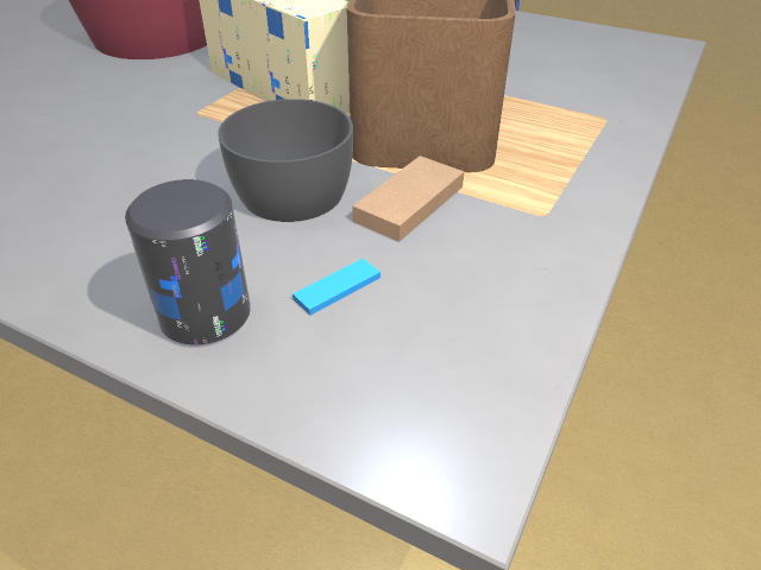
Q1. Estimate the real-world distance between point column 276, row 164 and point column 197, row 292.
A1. 0.161 m

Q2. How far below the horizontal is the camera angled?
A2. 41°

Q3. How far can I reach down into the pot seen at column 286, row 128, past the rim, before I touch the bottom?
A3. 0.070 m

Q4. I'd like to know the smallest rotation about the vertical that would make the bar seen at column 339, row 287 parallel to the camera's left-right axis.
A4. 40°

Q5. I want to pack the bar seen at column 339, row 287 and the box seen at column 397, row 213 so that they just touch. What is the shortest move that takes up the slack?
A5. 0.045 m

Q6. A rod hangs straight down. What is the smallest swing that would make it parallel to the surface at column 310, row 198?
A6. 11°

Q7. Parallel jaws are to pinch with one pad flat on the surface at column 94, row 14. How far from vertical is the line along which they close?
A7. 78°

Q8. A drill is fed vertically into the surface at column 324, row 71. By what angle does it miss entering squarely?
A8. 90°

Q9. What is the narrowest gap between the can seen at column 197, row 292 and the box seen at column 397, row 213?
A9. 0.139 m

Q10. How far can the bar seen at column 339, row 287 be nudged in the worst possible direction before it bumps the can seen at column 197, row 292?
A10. 0.036 m

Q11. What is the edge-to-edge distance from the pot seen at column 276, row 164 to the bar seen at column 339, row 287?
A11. 0.081 m

